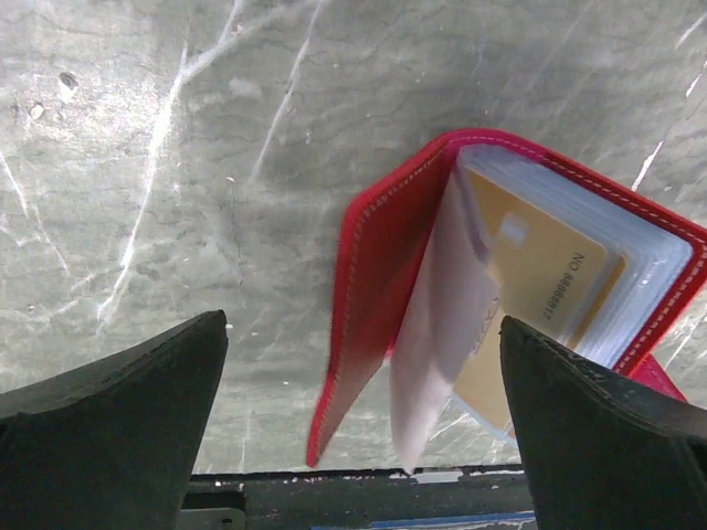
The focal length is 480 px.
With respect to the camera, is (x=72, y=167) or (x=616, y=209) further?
(x=72, y=167)

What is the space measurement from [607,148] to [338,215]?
99 mm

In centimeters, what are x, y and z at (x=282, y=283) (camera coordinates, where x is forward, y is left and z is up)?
(18.8, 2.7, -0.7)

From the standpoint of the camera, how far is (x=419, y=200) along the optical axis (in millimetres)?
152

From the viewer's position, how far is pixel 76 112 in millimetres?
142

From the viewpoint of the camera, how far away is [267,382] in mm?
225

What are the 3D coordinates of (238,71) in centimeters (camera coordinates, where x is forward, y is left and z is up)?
(13.8, 3.3, 5.5)

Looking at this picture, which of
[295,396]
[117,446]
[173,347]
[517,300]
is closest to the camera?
[117,446]

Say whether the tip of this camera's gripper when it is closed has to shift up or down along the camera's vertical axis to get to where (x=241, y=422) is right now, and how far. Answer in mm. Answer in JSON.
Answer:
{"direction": "down", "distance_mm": 61}

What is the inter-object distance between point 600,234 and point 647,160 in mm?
71

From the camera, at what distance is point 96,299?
0.185 m

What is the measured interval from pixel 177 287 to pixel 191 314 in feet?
0.048

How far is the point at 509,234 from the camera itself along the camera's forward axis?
5.41 inches

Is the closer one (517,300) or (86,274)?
(517,300)

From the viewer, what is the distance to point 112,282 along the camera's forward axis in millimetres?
181

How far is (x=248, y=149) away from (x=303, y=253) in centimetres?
4.5

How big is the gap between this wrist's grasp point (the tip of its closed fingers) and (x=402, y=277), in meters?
0.030

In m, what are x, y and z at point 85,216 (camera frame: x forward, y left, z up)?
(0.163, 0.089, 0.016)

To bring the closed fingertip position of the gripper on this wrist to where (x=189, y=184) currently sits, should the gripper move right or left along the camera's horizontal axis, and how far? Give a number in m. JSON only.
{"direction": "left", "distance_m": 0.056}

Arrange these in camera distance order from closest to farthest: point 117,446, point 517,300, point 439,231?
point 117,446 → point 517,300 → point 439,231

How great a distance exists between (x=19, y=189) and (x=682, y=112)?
0.221 m

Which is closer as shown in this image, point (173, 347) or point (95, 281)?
point (173, 347)

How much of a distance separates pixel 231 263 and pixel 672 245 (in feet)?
0.467

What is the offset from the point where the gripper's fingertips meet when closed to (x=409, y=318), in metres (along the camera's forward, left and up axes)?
(0.039, -0.020, -0.003)

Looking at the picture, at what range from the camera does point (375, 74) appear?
142mm

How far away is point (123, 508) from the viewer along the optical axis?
9.4 cm

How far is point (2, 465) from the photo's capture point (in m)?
0.065
